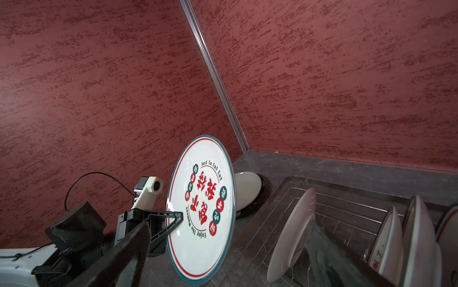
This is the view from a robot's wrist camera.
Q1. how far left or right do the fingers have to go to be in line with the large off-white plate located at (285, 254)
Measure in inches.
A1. right: 3.8

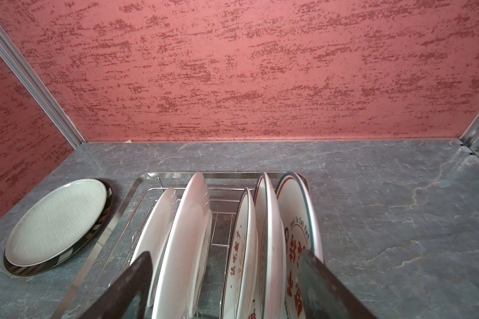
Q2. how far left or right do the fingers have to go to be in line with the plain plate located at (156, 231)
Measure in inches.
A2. left: 2.8

